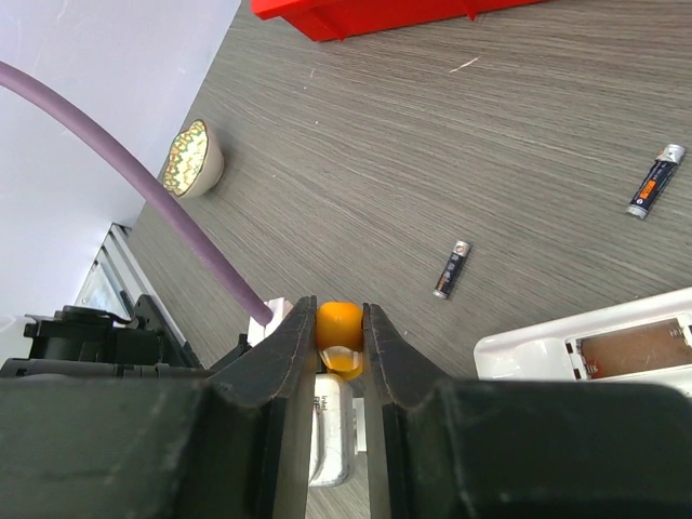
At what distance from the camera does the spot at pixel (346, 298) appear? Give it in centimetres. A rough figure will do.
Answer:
35 cm
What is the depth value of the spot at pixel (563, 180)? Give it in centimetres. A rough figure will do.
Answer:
26 cm
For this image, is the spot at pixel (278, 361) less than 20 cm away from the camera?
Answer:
Yes
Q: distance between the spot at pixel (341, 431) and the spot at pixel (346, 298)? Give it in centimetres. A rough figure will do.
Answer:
20 cm
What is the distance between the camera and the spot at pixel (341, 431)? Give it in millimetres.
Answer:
159 mm
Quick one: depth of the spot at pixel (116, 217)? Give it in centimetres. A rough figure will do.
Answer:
71 cm
